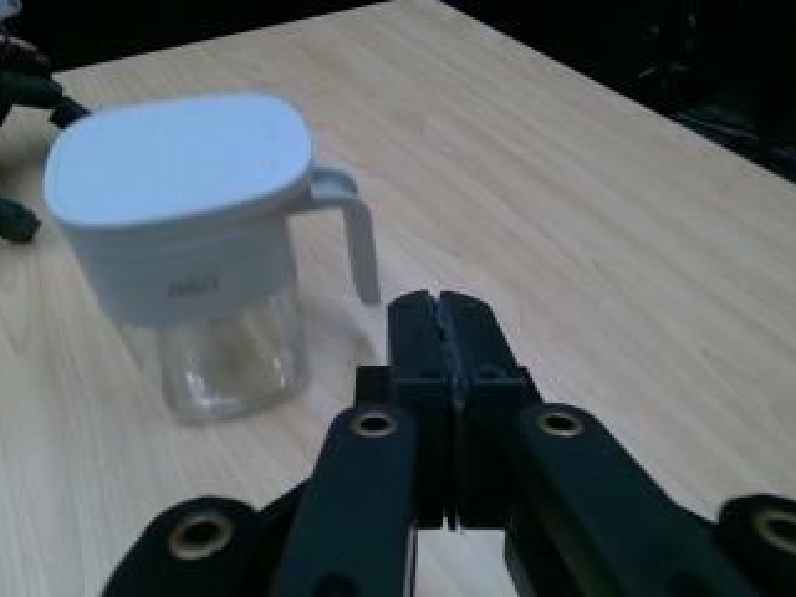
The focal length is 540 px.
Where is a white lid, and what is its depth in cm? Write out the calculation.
Location: (165, 167)
Endpoints: (45, 198), (309, 145)
Apparent size = √((309 - 45)² + (198 - 145)²) = 269 px
Physical size ≈ 8.5 cm
Depth = focal length · physical size / apparent size = 540 · 8.5 / 269 = 17.1 cm
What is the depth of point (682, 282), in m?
0.31
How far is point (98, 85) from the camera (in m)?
0.46
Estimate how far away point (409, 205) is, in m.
0.35
